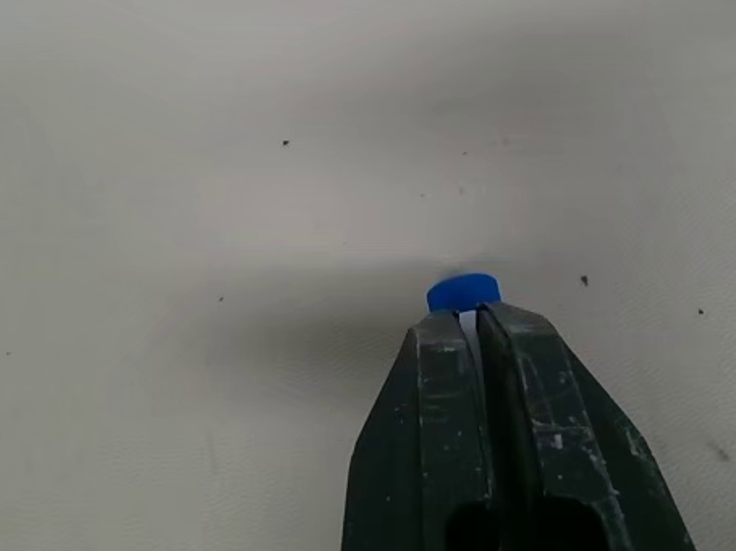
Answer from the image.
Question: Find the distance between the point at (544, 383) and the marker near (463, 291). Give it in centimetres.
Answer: 3.2 cm

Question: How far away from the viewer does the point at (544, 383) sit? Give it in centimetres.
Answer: 7.3 cm

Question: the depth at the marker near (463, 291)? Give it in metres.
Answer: 0.103 m

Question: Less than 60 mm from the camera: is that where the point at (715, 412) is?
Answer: No

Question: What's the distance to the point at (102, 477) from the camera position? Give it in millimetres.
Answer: 121 mm

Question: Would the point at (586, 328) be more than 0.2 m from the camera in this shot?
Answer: No

